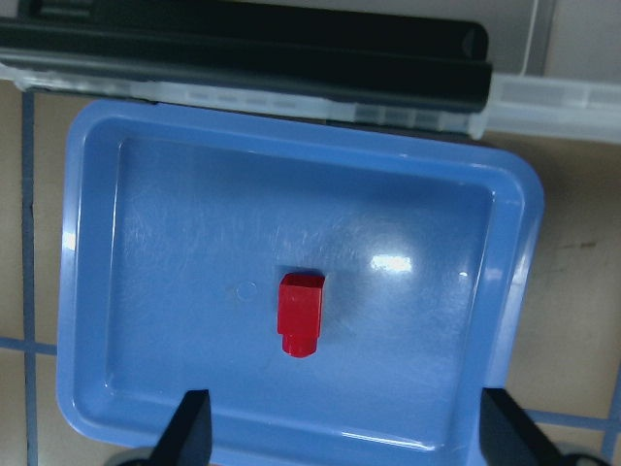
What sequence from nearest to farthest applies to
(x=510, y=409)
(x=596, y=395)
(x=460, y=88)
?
1. (x=510, y=409)
2. (x=460, y=88)
3. (x=596, y=395)

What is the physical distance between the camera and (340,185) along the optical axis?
0.334 meters

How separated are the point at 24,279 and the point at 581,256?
17.32 inches

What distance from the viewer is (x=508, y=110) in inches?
6.25

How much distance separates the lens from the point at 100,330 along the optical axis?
0.367 m

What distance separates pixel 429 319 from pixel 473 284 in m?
0.043

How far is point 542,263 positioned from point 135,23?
305 millimetres

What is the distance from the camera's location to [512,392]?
1.141ft

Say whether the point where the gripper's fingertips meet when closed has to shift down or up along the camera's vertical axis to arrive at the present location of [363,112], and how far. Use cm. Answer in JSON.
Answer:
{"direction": "up", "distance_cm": 10.3}

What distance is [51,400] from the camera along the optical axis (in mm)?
390

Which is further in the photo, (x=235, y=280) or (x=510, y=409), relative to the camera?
(x=235, y=280)

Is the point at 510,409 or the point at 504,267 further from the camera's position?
the point at 504,267

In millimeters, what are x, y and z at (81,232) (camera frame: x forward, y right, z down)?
(336, -175, 0)

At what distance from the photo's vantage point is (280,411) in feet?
1.209

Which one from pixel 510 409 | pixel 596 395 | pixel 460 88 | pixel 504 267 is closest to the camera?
pixel 510 409

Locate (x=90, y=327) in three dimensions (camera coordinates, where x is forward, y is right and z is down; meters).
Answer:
(0.360, -0.180, 0.076)

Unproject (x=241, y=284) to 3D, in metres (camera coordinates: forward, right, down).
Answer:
(0.354, -0.058, 0.041)

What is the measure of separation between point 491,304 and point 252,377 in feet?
0.640

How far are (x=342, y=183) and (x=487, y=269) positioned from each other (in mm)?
125

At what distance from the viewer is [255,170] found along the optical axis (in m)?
0.337

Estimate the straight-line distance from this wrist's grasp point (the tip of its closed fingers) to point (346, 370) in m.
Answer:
0.204

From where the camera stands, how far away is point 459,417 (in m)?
0.350

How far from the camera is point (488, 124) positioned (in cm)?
16.5

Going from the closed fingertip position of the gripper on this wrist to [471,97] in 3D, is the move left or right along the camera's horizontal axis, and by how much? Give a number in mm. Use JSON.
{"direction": "right", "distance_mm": 42}

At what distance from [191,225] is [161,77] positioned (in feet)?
0.638

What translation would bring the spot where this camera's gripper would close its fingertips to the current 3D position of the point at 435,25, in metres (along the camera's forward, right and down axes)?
(0.000, 0.031, -0.133)

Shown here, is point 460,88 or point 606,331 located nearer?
point 460,88
